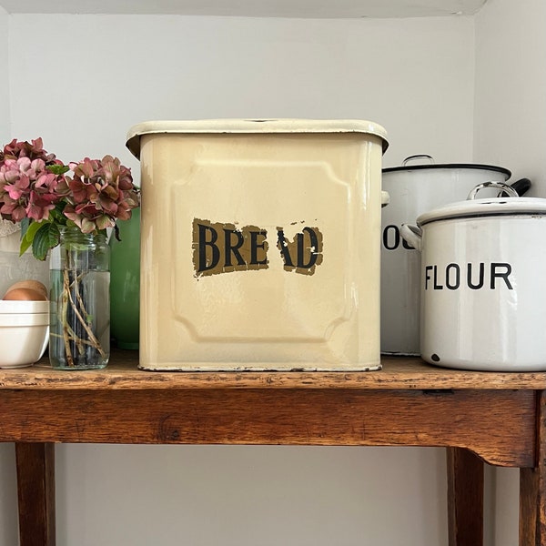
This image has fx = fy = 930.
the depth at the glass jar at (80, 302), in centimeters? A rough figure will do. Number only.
123
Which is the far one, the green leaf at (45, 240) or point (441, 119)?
point (441, 119)
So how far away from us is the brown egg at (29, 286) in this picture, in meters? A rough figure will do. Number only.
1.28
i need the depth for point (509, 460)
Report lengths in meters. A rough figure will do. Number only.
1.18
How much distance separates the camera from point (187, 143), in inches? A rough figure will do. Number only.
47
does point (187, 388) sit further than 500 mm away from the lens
Yes.
